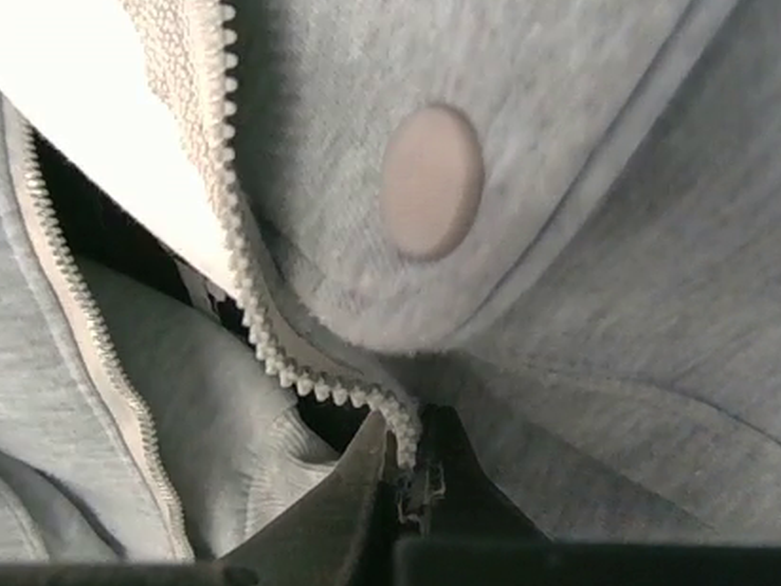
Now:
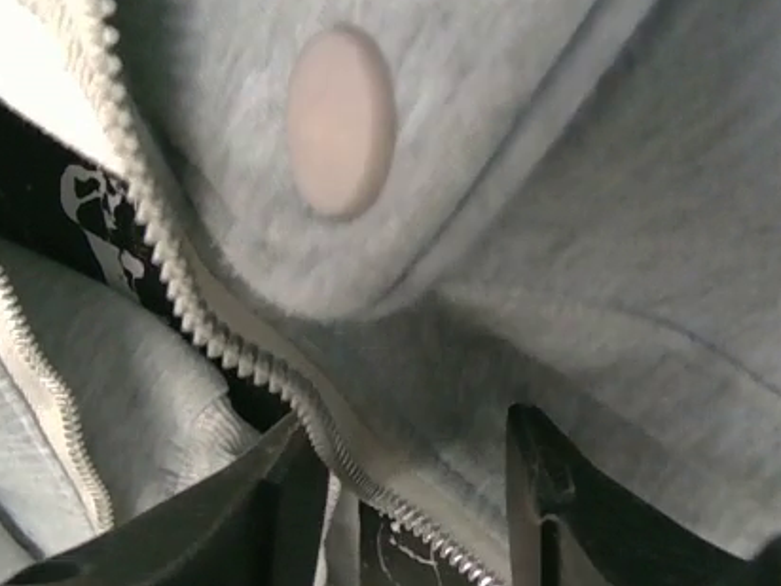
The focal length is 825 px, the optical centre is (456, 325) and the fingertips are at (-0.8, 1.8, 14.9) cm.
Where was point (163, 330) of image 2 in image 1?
[242, 352]
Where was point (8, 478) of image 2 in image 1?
[94, 482]
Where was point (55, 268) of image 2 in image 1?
[146, 295]
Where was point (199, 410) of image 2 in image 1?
[272, 419]
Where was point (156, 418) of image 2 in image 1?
[234, 425]
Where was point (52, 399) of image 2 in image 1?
[133, 415]
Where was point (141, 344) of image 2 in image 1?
[221, 361]
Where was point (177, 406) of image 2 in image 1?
[252, 415]
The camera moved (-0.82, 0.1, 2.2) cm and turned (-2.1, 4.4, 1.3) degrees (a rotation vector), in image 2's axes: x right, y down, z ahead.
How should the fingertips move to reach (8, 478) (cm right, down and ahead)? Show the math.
Match in image 1: (94, 482)
Lens distortion: small, but the point shifts too little to triangulate reliably
Depth by eye: about 21.4 cm
Right of the camera = (x - centre x) * depth / focal length = (8 - 456) * 21.4 / 825 = -11.6 cm
Down from the camera = (y - centre y) * depth / focal length = (478 - 325) * 21.4 / 825 = 4.0 cm
From the fingertips = (right, down, depth) - fingertips = (-11.6, 4.0, 21.4) - (-0.8, 1.8, 14.9) = (-10.8, 2.2, 6.5) cm
Between the fingers? no
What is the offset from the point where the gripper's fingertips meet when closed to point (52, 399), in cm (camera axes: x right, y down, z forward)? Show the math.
Match in image 1: (133, 415)
Lens distortion: small
Without the rotation = (133, 415) rotated by (2.1, -4.4, -1.3) degrees = (61, 395)
Shift in x = 61 - 52 = 9 px, too small to triangulate
Depth by eye: about 19.2 cm
Right of the camera = (x - centre x) * depth / focal length = (52 - 456) * 19.2 / 825 = -9.4 cm
Down from the camera = (y - centre y) * depth / focal length = (399 - 325) * 19.2 / 825 = 1.7 cm
From the fingertips = (right, down, depth) - fingertips = (-9.4, 1.7, 19.2) - (-0.8, 1.8, 14.9) = (-8.6, -0.1, 4.3) cm
Between the fingers? no
